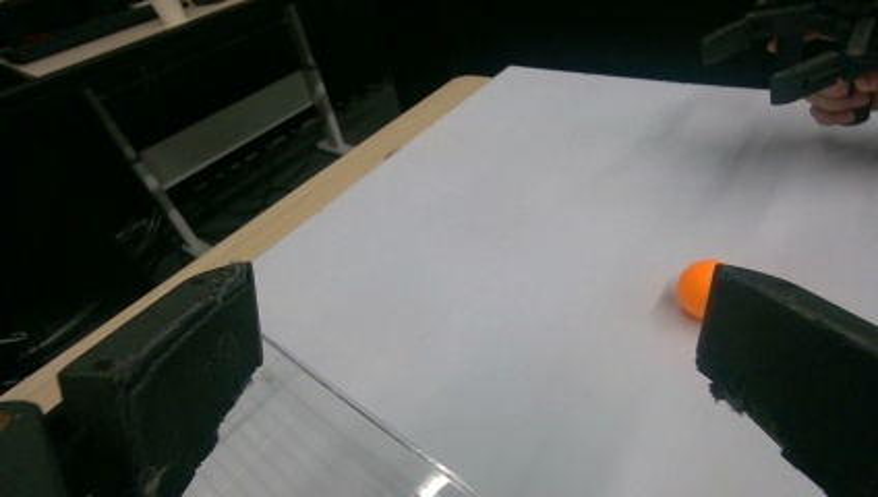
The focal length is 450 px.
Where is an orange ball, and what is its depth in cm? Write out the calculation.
Location: (696, 276)
Opposite edges: (687, 310), (701, 261)
Size in the image = sqrt((701 - 687)^2 + (310 - 261)^2) = 51 px
Actual size ≈ 3.5 cm
Depth = focal length * actual size / size in the image = 450 * 3.5 / 51 = 30.9 cm
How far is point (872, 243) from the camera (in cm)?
33.1
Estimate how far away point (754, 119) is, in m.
0.481
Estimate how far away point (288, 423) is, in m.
0.307
